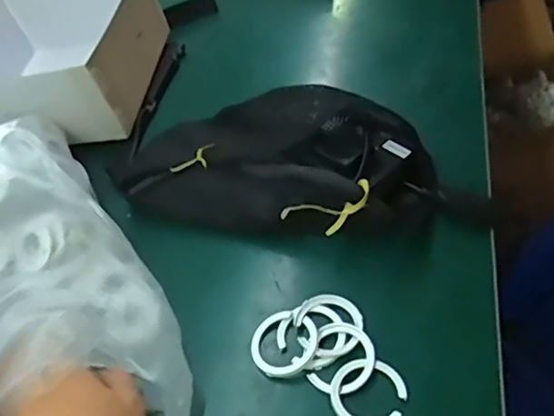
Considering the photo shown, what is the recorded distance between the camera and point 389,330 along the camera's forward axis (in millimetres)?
420

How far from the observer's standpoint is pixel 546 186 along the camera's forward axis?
139.9 cm

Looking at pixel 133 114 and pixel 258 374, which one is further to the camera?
pixel 133 114

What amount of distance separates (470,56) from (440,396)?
0.48m

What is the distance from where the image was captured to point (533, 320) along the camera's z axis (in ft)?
4.36

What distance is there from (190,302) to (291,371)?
14.3 centimetres

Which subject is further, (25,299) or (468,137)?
(468,137)

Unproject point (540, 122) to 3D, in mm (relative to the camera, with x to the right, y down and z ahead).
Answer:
(656, -213, 1393)

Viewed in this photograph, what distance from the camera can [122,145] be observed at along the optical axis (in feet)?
1.94

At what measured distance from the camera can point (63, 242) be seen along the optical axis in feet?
1.51

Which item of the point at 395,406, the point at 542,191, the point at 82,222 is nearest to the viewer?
the point at 395,406

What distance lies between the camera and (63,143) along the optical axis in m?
0.56

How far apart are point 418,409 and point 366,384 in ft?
0.12

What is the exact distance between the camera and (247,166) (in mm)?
498

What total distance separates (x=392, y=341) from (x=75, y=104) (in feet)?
1.25

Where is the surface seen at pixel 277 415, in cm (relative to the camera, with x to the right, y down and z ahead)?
(0.0, 14.6, 39.4)

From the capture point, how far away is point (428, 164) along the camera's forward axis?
0.50m

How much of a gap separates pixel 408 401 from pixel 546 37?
1.46 metres

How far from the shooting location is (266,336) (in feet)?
1.42

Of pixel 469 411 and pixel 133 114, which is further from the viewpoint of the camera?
pixel 133 114

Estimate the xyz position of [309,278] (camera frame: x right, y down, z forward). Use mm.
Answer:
(27, 58, 461)

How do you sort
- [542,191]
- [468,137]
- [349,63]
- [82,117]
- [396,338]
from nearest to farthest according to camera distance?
[396,338] < [82,117] < [468,137] < [349,63] < [542,191]

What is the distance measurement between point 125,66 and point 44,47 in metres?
0.24
